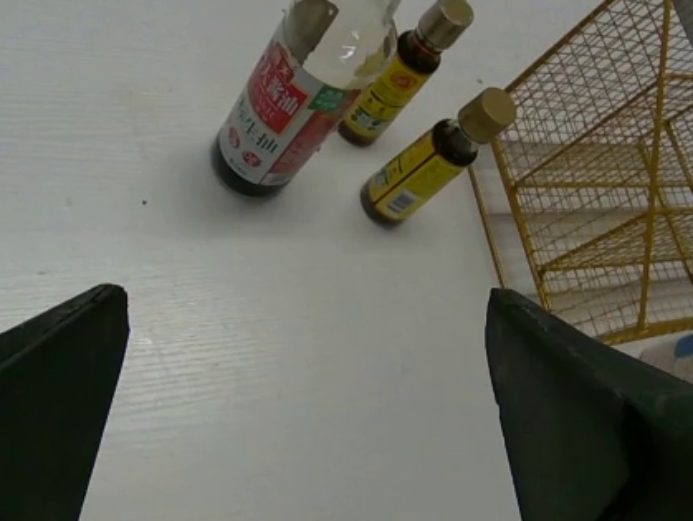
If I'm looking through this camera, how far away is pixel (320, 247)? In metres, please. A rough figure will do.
0.49
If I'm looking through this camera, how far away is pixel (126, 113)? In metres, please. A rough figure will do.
0.46
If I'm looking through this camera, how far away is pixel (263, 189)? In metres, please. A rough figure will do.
0.47
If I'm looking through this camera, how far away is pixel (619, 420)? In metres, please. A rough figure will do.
0.08
